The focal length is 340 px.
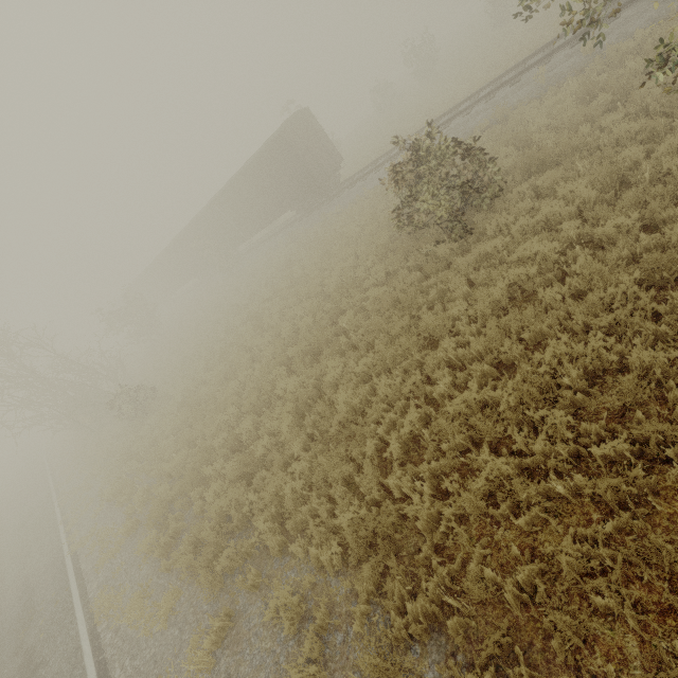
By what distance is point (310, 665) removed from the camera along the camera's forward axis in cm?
427

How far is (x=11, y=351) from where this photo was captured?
2034 centimetres

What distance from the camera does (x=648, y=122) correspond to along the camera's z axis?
278 inches

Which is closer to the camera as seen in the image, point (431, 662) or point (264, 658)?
point (431, 662)

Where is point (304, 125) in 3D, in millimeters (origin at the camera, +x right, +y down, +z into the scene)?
(-2058, -12761, 20266)

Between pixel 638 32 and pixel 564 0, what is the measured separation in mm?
13501

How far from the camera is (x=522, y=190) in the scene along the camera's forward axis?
8555 mm

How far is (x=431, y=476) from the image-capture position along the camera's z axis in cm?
525

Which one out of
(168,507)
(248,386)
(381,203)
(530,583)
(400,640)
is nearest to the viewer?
(530,583)

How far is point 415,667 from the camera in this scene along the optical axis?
384 cm

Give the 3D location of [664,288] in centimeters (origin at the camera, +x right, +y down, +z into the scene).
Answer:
(485, -75, 505)

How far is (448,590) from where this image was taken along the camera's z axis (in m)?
4.26

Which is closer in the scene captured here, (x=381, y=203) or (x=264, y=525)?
(x=264, y=525)

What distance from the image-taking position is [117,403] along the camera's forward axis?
55.9 ft

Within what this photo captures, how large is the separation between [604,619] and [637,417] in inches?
84.1

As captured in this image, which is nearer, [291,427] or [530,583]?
[530,583]

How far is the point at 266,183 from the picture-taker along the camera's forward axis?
870 inches

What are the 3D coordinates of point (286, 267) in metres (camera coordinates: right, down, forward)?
(-2.98, -4.07, 19.30)

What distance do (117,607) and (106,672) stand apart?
1413 mm

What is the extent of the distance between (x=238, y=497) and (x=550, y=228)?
900cm

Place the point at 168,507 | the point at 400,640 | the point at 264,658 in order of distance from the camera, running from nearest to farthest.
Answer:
1. the point at 400,640
2. the point at 264,658
3. the point at 168,507

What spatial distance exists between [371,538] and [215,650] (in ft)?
11.3
